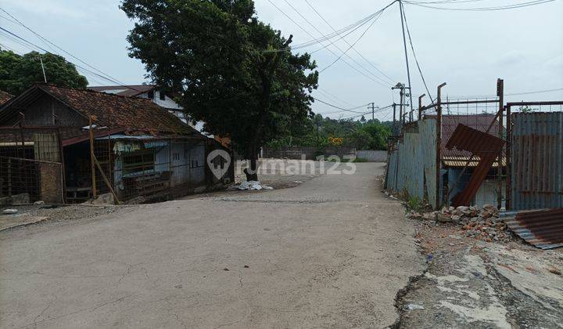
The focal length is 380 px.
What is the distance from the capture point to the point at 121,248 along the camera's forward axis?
18.1 ft

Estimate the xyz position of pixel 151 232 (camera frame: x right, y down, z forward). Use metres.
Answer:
(-2.28, 1.18, 6.57)

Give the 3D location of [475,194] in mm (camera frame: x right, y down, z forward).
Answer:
(3932, 609, 7590)

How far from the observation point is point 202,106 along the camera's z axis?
61.0 feet

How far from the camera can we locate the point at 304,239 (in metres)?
5.85

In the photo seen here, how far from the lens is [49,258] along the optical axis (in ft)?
16.8

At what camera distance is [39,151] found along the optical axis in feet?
35.1

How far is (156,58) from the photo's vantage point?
749 inches

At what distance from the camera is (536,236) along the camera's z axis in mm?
5934

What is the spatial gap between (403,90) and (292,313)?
35.2m

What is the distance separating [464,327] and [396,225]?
11.7 feet

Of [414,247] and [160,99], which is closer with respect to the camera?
[414,247]

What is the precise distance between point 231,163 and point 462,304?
19644 millimetres

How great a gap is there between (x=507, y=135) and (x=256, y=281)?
17.8 feet

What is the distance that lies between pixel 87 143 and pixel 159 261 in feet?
30.6

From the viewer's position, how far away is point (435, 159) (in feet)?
25.3

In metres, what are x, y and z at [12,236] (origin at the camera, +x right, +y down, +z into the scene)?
(-4.66, 1.24, 6.51)

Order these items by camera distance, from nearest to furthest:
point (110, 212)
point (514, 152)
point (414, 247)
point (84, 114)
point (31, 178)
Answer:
point (414, 247) → point (514, 152) → point (110, 212) → point (31, 178) → point (84, 114)

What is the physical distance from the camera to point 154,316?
3.34m

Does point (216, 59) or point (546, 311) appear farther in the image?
point (216, 59)

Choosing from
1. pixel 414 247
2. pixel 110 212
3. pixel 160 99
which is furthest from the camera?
pixel 160 99

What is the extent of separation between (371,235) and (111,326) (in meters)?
4.01
